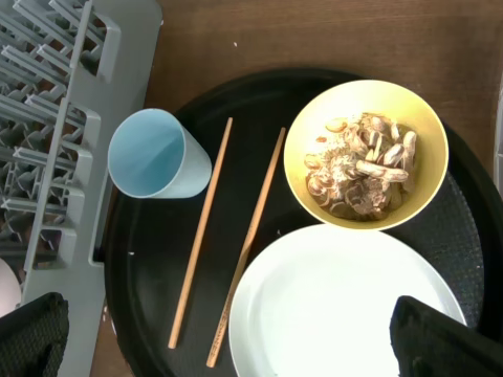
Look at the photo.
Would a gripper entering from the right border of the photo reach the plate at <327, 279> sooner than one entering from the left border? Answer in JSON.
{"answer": "yes"}
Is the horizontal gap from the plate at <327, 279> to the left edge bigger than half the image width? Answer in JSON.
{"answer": "yes"}
